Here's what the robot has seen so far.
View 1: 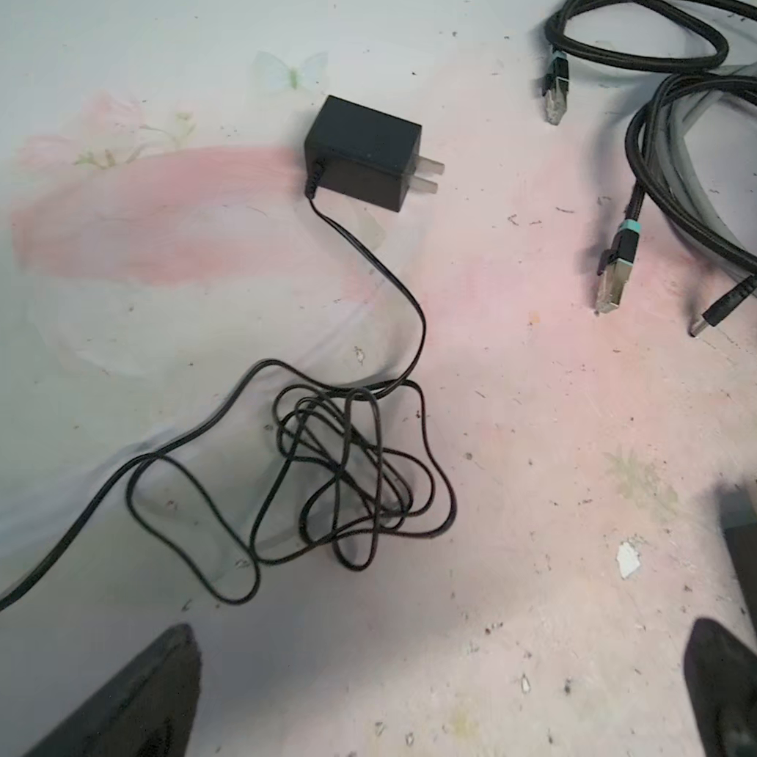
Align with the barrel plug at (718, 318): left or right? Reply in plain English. With the gripper as reference, the barrel plug at (718, 318) sits to the right.
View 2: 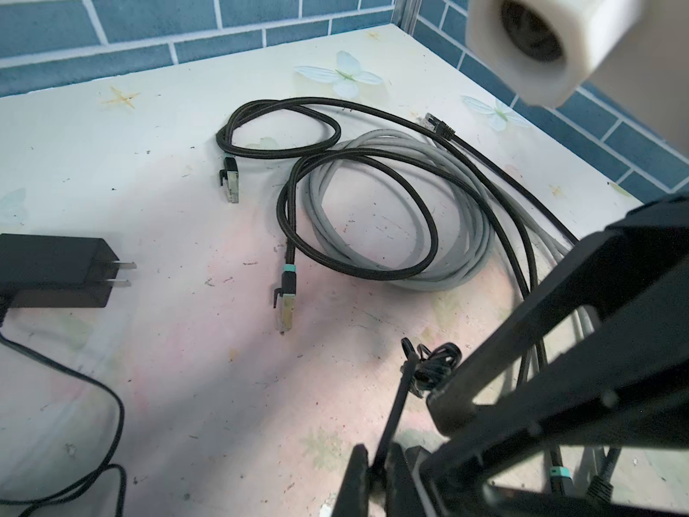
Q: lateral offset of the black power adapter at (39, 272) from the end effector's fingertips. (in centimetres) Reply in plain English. Seen from the wrist camera, the black power adapter at (39, 272) is offset from the fingertips by 18.7 centimeters left.
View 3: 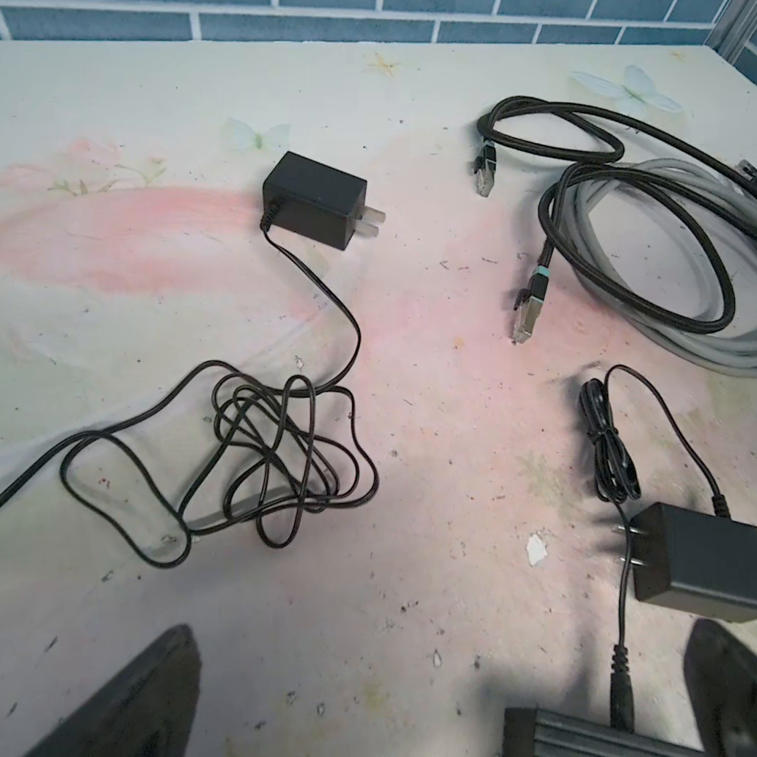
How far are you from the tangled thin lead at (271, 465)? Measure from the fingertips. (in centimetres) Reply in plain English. The tangled thin lead at (271, 465) is located 13.6 centimeters from the end effector's fingertips.
